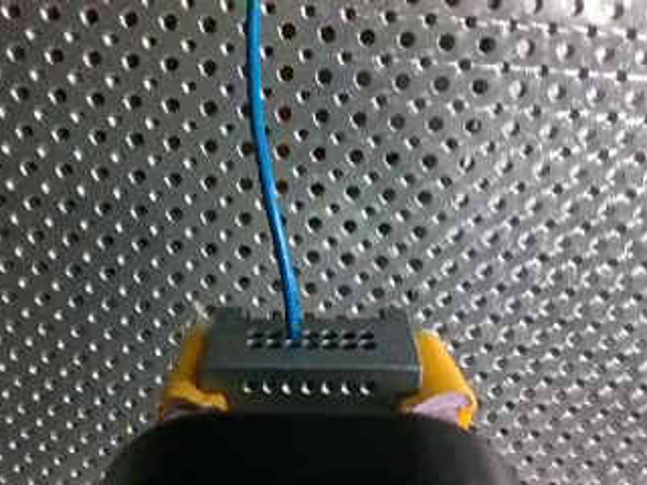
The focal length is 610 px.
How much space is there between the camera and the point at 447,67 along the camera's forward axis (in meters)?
0.318

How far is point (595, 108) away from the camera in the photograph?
32.5 cm

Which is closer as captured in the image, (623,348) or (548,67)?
(548,67)

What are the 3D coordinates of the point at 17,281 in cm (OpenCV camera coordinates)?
(-18.4, 2.4, 36.1)

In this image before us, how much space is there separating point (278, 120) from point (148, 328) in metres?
0.152

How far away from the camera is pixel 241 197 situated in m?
0.342

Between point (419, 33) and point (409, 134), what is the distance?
0.165 ft

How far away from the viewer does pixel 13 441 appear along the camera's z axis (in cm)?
40.3

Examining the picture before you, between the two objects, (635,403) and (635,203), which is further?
(635,403)

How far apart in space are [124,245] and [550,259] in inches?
9.71

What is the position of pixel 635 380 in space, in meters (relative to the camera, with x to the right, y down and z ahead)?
(0.192, 0.085, 0.381)

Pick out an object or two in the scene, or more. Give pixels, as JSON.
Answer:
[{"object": "dark grey connector", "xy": [308, 352]}, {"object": "blue cable", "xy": [269, 172]}]

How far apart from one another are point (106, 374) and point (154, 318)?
54mm

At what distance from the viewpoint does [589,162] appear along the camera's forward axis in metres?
0.335

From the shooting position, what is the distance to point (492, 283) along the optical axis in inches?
14.13

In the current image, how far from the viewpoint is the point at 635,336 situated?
370mm

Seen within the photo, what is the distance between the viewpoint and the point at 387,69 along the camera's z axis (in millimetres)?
318

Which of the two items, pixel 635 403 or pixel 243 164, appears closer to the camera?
pixel 243 164
